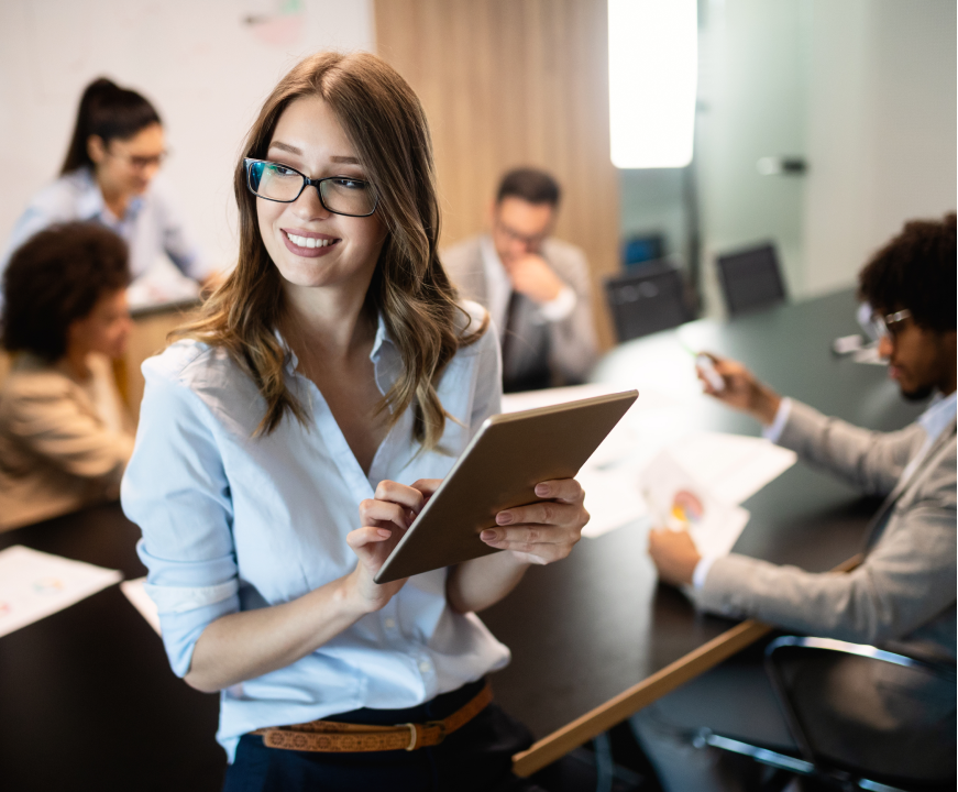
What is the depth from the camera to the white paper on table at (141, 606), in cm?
147.9
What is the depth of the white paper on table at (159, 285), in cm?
369.9
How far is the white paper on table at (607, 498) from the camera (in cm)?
183.0
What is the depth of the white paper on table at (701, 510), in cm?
164.8
